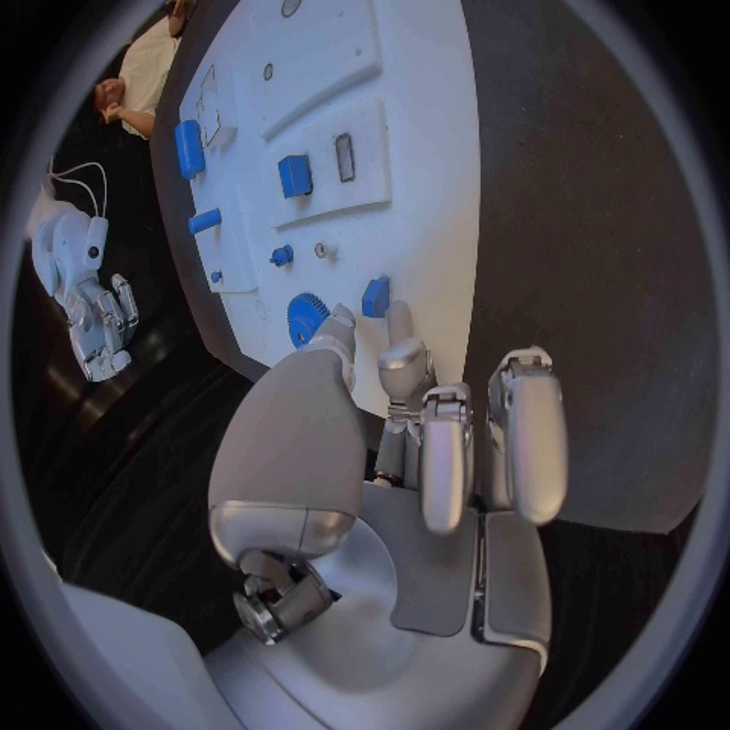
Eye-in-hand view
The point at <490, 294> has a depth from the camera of 4.3 inches.
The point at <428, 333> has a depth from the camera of 5.6 inches.
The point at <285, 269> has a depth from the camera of 7.5 inches.
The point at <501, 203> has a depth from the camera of 3.3 inches.
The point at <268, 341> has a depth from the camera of 10.9 inches.
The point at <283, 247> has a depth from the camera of 6.8 inches.
